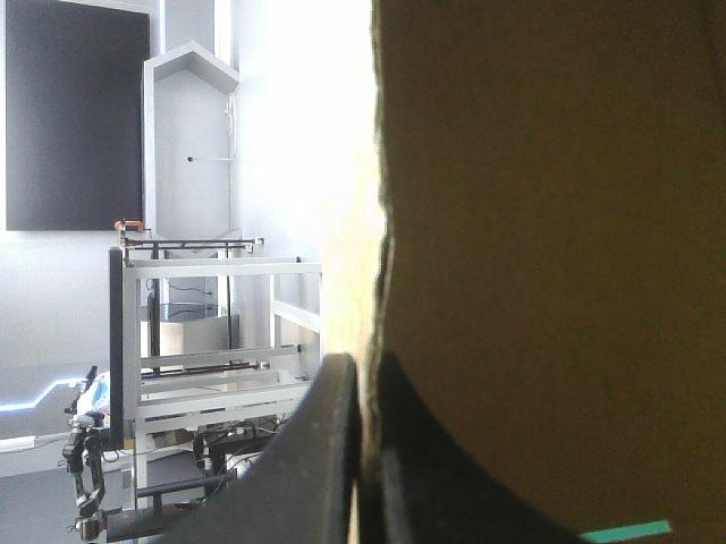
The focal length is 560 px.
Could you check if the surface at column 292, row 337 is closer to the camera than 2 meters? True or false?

false

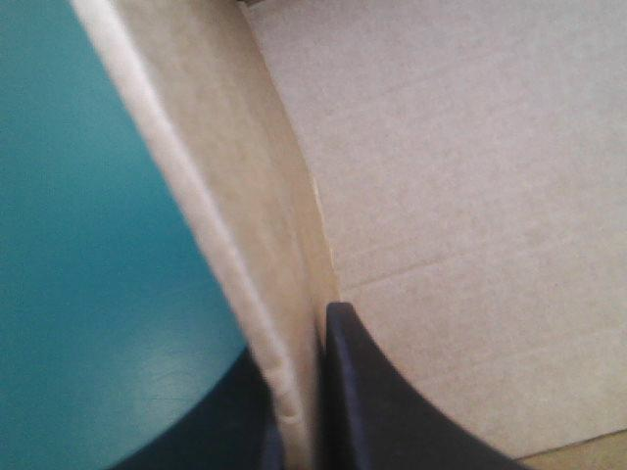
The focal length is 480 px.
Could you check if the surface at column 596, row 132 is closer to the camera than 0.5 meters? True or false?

true

